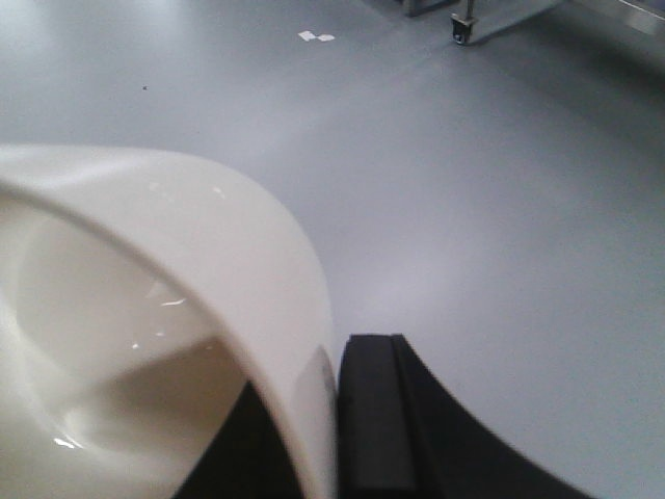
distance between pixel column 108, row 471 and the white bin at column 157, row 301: 4.9 centimeters
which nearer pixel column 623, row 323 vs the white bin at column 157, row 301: the white bin at column 157, row 301
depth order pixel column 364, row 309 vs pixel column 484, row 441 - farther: pixel column 364, row 309
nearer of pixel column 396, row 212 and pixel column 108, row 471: pixel column 108, row 471
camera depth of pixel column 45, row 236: 14.0 centimeters
